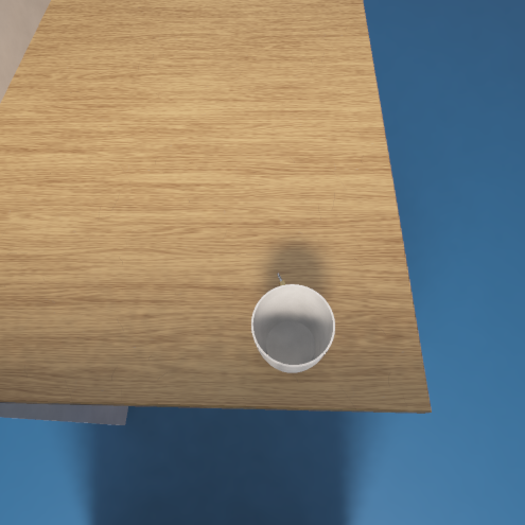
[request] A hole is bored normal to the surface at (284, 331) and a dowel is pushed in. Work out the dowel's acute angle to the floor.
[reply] 90°
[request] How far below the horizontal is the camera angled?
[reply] 65°
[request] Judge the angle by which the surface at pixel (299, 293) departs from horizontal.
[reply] 88°
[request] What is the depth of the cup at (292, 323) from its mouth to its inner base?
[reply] 10.0 cm
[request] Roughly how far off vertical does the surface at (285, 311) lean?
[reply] 9°
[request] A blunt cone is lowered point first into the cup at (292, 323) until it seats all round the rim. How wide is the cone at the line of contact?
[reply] 8.2 cm
